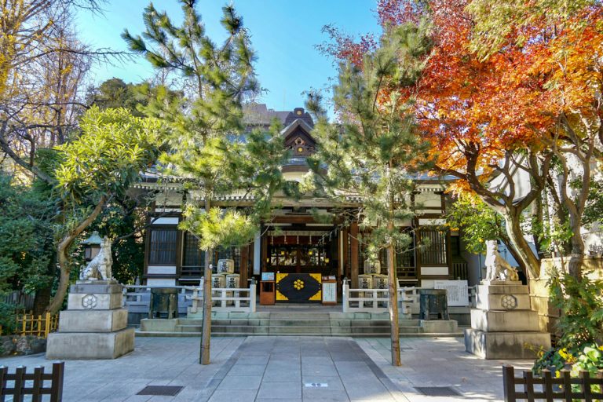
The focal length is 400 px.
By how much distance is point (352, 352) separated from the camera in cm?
882

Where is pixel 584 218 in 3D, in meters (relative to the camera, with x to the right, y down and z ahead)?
(6.76, 0.42, 9.47)

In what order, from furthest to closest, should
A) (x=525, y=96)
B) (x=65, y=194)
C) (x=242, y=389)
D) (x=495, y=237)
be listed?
(x=495, y=237)
(x=65, y=194)
(x=525, y=96)
(x=242, y=389)

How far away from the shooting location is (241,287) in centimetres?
1371

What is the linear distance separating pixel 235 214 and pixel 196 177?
1.17 meters

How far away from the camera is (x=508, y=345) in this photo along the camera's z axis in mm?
8180

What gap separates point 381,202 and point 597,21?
4.48m

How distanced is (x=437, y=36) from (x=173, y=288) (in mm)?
9571

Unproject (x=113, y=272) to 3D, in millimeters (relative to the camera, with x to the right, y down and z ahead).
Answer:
(-7427, 2838, 15648)

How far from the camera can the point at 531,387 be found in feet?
11.6

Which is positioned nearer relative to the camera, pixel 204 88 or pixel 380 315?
pixel 204 88

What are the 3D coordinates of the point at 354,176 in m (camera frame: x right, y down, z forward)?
(1.04, -0.48, 7.76)

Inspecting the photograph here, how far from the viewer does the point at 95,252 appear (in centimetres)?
1511

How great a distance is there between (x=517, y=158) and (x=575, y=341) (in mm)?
7313

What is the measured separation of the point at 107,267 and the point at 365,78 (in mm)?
6837

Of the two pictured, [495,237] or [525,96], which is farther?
[495,237]

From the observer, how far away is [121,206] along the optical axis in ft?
44.6

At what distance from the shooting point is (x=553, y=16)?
5.88 metres

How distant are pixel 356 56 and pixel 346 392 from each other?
7005 mm

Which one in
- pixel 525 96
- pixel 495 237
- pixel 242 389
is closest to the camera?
pixel 242 389

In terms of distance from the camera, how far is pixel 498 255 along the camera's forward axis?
8.84m

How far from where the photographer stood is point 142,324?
11.3m
